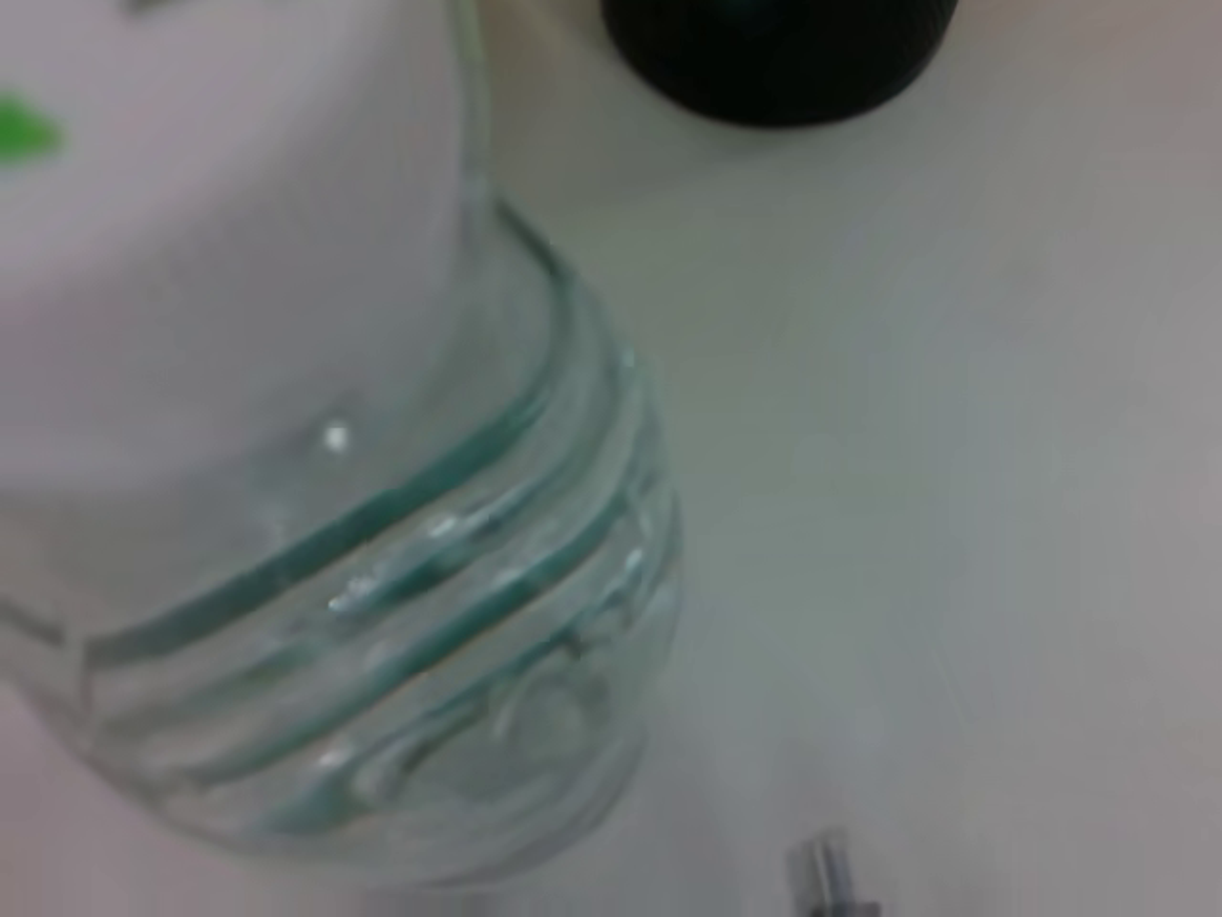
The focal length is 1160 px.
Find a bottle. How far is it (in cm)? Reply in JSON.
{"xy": [745, 62], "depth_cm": 23.7}
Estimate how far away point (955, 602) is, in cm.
21.4
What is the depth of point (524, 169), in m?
0.248
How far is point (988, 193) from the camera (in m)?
0.245
